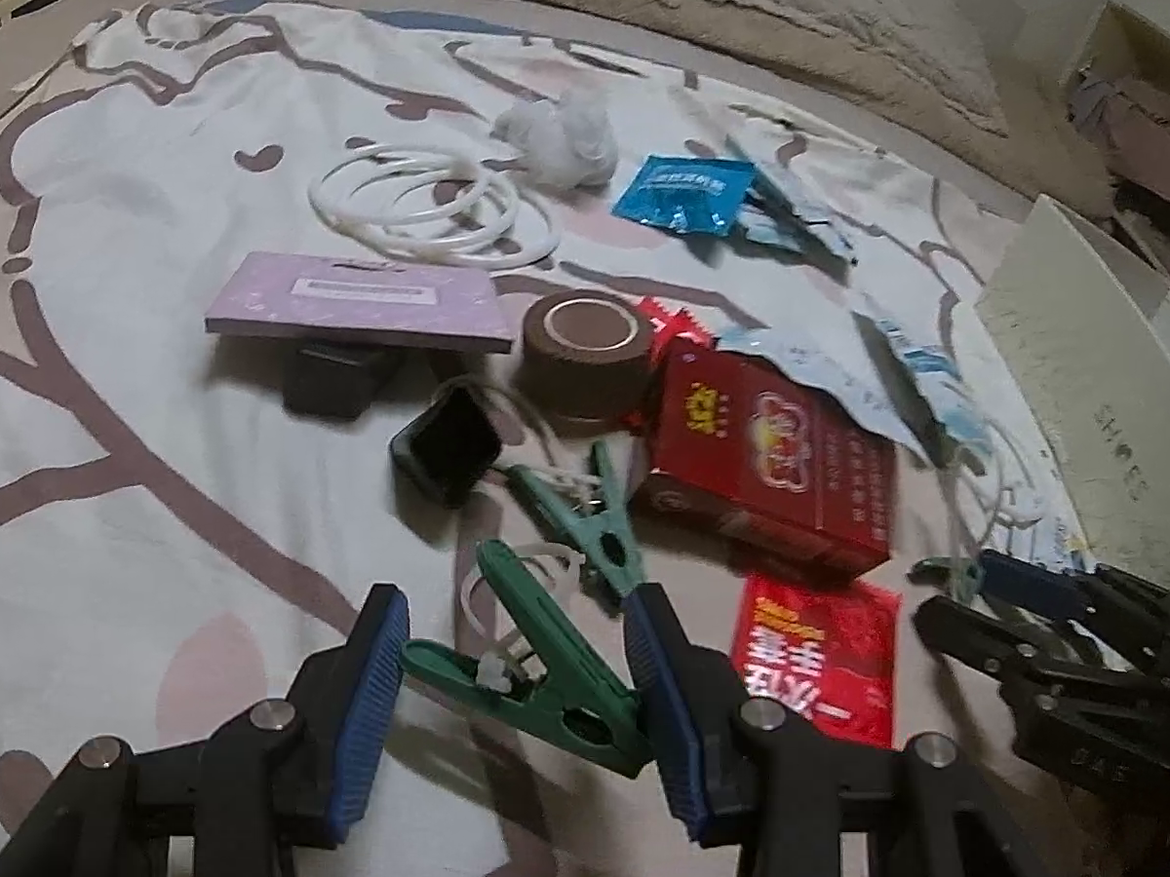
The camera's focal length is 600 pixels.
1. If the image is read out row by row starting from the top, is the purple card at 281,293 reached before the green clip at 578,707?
yes
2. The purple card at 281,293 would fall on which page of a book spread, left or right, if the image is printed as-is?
left
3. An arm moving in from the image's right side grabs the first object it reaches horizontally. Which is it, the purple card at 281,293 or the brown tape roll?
the brown tape roll
